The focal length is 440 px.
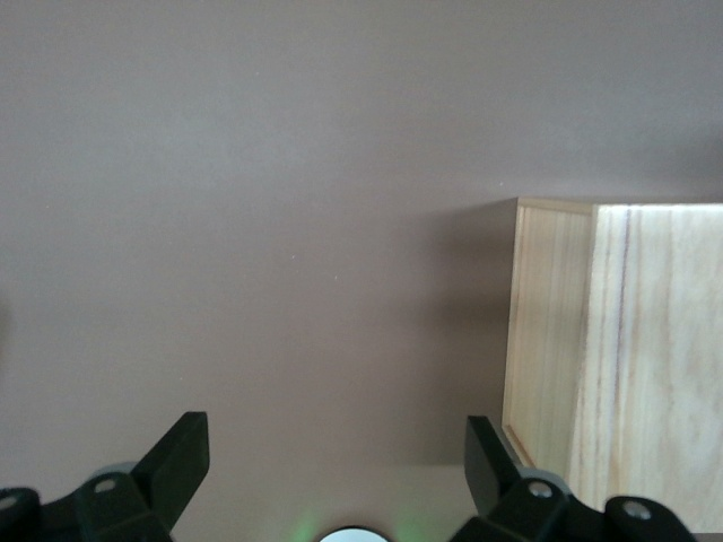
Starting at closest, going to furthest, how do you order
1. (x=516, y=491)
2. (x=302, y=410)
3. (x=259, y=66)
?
(x=516, y=491) < (x=259, y=66) < (x=302, y=410)

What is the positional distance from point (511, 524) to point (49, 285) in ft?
2.349

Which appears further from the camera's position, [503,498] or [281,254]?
[281,254]

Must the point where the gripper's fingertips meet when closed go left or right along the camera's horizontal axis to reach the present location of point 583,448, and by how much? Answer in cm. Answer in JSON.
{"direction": "right", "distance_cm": 23.0}

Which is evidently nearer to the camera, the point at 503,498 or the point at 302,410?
the point at 503,498

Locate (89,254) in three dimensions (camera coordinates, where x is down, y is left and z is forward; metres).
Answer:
(-0.030, 0.386, 0.609)

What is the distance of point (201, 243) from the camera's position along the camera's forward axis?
1.990 feet

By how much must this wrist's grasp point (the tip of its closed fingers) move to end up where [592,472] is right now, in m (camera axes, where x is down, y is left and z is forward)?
(0.138, -0.242, 0.278)

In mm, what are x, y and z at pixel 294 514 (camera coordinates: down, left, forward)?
(379, 113, 692)

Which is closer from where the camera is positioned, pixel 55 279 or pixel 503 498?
pixel 503 498

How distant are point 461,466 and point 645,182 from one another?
0.492 meters

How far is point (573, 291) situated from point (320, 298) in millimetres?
331

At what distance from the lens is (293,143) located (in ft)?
1.906

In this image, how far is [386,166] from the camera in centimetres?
58.8

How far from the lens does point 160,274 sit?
615mm

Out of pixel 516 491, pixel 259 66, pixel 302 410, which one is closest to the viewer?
pixel 516 491

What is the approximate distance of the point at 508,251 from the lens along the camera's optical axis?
611 mm

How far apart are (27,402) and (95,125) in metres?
0.424

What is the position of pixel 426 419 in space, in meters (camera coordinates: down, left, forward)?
(0.217, -0.093, 0.661)

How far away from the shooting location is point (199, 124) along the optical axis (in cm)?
57.5

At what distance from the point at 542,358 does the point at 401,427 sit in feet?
0.825

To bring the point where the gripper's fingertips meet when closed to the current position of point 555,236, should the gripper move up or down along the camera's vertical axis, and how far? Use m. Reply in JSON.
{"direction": "up", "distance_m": 0.105}

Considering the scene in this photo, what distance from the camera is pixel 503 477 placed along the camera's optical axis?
11.5cm

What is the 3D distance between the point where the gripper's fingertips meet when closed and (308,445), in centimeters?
54.7

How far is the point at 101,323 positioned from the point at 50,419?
0.588 feet

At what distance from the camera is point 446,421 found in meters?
0.662

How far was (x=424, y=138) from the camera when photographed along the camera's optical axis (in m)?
0.581
